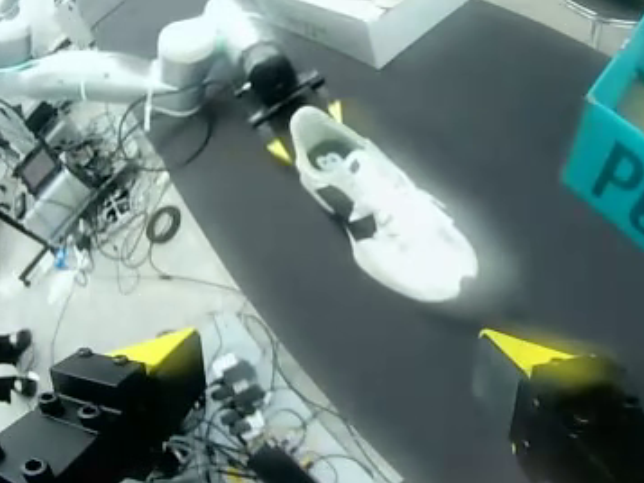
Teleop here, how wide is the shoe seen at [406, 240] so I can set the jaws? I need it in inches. 3.5 inches.
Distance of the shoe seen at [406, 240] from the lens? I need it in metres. 0.393 metres.
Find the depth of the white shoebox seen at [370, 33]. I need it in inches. 22.8 inches.
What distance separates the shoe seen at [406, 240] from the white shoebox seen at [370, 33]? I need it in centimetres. 36.4 centimetres.
